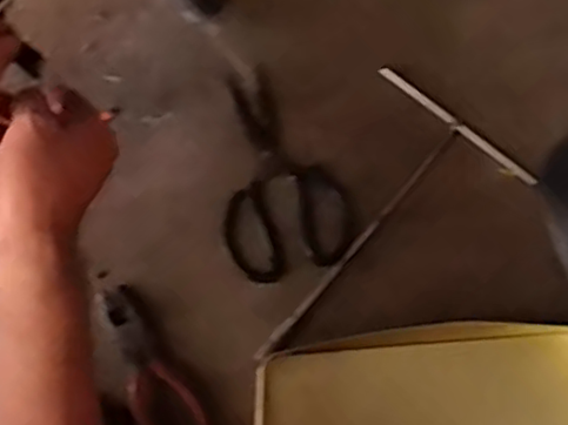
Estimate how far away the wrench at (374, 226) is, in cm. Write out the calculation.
Edge pixels: (253, 357), (532, 175)
Physical size parallel to the image plane: about 32.3 cm
Size in pixels = sqrt((532 - 253)^2 + (357 - 175)^2) = 333 px
Focal length: about 720 px
Distance from the camera = focal length * physical size / size in pixels = 720 * 32.3 / 333 = 69.8 cm
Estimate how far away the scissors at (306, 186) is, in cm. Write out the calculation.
Edge pixels: (226, 79), (282, 277)
Physical size parallel to the image plane: about 20.1 cm
Size in pixels = sqrt((282 - 226)^2 + (277 - 79)^2) = 206 px
Distance from the camera = focal length * physical size / size in pixels = 720 * 20.1 / 206 = 70.3 cm
